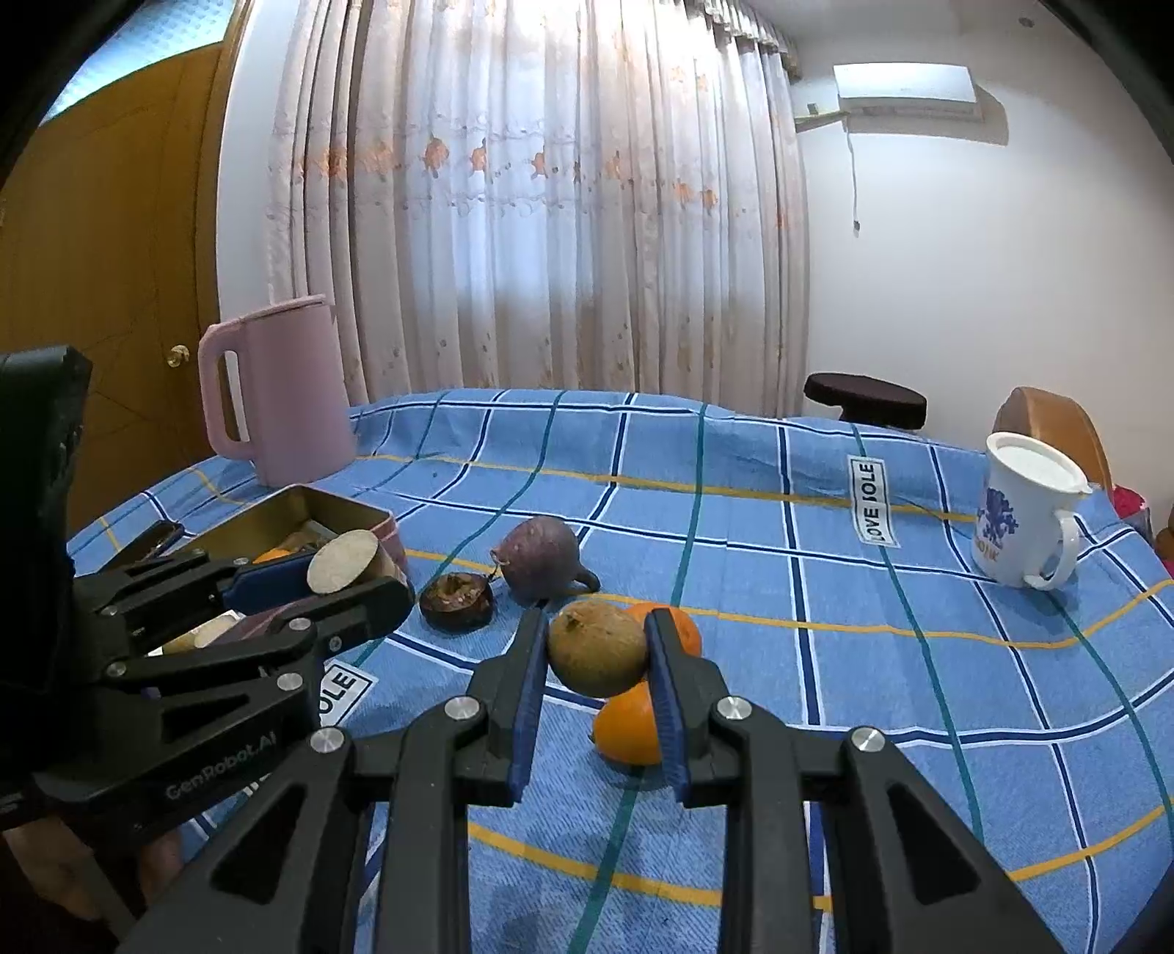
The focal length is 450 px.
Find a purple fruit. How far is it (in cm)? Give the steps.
Position in the image: (536, 558)
Edges: (521, 523), (560, 596)
Size in the image = √((560 - 521)² + (596 - 523)²) = 83 px
Actual size ≈ 4.7 cm
Distance from the camera = focal length · actual size / size in the image = 450 · 4.7 / 83 = 25.5 cm
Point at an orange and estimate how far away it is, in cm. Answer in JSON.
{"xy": [625, 723], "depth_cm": 15.6}
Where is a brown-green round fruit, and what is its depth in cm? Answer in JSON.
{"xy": [596, 647], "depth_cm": 10.4}
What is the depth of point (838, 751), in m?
0.06
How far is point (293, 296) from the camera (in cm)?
79.1
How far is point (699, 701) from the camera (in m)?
0.08
